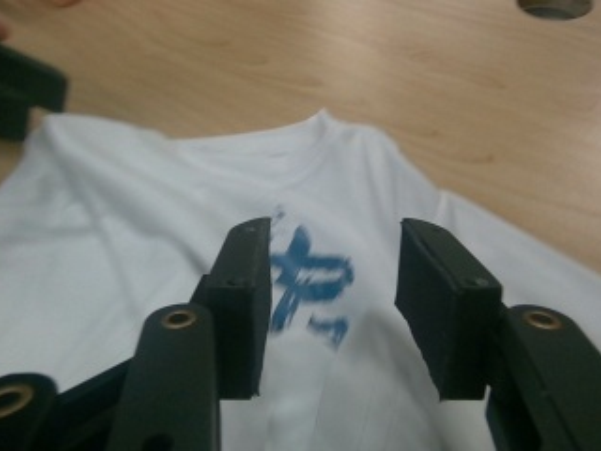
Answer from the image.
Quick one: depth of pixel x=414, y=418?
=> 15.1 cm.
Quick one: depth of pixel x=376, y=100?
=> 25.1 cm.
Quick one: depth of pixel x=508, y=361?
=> 6.7 cm.
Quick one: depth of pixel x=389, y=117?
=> 24.1 cm.
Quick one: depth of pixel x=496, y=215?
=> 19.5 cm.
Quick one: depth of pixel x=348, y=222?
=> 20.4 cm.
